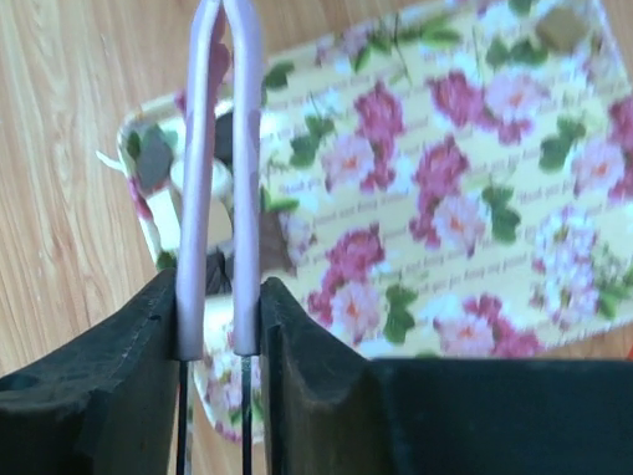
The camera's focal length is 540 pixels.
Query: Suppose the image is cut in two down the middle and only the left piece is saved. Is the part of the floral tray at (468, 194) in the saved piece?
Result: no
Query: If a marble started at the floral tray at (468, 194) and rolled straight toward the right edge of the photo, would it cross the photo's centre line?
Result: no
